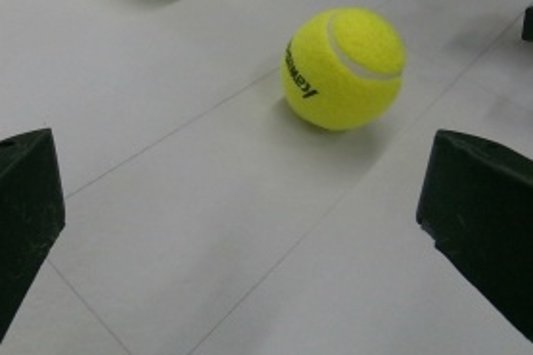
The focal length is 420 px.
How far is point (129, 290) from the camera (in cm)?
17.1
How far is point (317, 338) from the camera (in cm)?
17.0
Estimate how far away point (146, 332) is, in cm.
16.1
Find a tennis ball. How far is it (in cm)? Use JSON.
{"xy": [346, 54], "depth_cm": 20.6}
